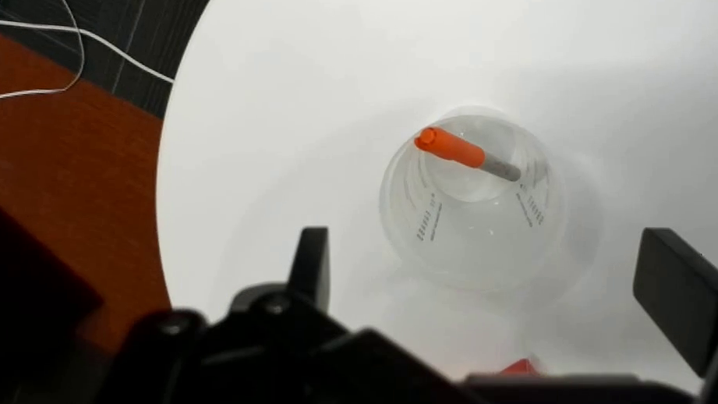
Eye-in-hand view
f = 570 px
farther from camera: the spot at [90, 152] than the spot at [432, 200]? Yes or no? yes
I want the one farther from the camera, the spot at [564, 379] or the spot at [561, 332]. the spot at [561, 332]
Say the depth of the spot at [417, 93]. Give it in millimetres. 383 mm
the depth at the spot at [500, 200] (millimetres)? 385 mm
How far from the camera would you say the spot at [364, 270] is (millimetres)? 425 mm
In the actual world, the spot at [432, 200] is how far from the spot at [417, 93] (millimetres)? 73 mm
